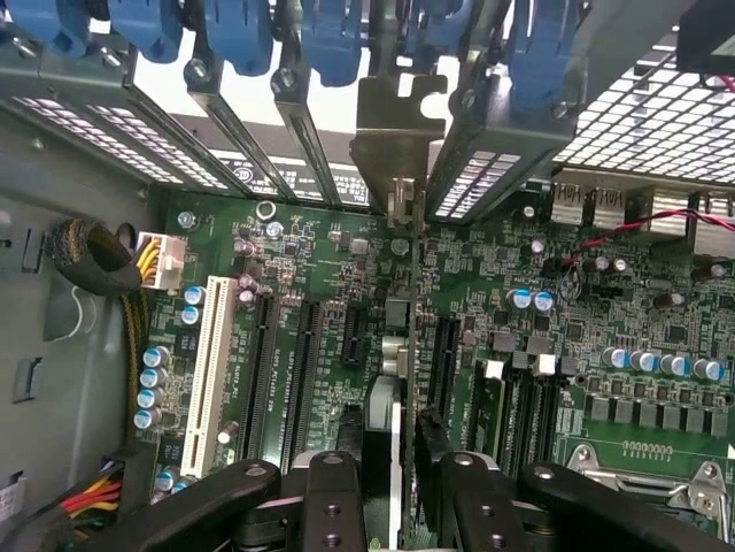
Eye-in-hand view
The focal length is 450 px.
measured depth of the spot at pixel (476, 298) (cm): 20.6
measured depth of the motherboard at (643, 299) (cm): 20.5
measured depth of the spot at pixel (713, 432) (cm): 19.4
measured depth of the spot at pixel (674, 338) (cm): 20.2
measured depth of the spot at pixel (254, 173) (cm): 16.9
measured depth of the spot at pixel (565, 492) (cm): 9.1
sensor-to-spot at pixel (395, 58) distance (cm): 10.0
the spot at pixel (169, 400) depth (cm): 20.5
